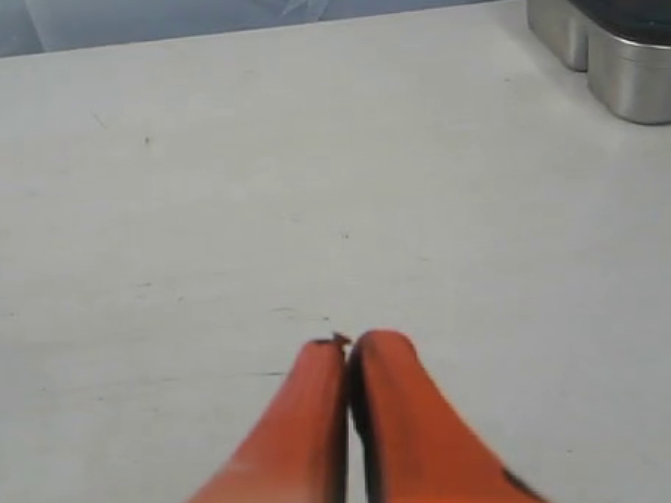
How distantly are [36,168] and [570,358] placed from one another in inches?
14.58

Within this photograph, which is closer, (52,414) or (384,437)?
(384,437)

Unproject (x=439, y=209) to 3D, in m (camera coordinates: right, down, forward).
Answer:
(0.063, -0.026, 0.440)

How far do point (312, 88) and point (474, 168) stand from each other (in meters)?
0.166

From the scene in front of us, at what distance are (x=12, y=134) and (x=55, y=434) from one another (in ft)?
0.954

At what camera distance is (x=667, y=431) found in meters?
0.313

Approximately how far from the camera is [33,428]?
0.338 m

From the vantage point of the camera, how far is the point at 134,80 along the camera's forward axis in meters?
0.601

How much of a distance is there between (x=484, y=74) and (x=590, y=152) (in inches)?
5.15

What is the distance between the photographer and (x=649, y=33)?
0.455 meters

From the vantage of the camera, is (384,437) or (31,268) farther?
(31,268)

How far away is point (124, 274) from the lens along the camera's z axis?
414 millimetres

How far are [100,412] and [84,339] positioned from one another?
0.050 metres

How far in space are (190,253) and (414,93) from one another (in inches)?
9.03

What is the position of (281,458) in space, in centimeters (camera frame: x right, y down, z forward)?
(-0.6, 2.3, 8.3)

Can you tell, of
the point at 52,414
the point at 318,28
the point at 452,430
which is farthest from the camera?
the point at 318,28

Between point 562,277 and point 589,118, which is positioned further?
point 589,118

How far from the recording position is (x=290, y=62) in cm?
60.9

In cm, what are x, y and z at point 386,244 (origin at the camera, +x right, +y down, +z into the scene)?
(2.9, -0.4, 41.7)

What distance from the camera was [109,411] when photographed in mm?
343

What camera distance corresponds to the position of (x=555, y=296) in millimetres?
377

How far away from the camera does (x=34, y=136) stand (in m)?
0.538

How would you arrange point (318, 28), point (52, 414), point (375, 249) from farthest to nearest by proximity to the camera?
point (318, 28) > point (375, 249) > point (52, 414)
